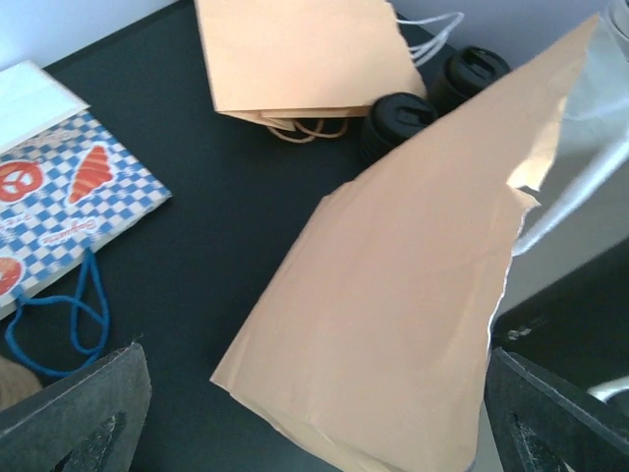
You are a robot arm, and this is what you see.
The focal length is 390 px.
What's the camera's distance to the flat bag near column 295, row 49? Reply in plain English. Judging by eye, the flat bag near column 295, row 49 is 47.8 centimeters from the camera.
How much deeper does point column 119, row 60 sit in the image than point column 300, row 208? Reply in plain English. How much farther point column 119, row 60 is than point column 300, row 208 from the camera: 6.6 centimeters.
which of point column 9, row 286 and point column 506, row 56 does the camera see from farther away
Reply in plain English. Of the pair point column 9, row 286 and point column 506, row 56, the one farther out is point column 506, row 56.
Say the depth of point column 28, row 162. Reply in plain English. Point column 28, row 162 lies at roughly 40.8 centimeters from the camera.
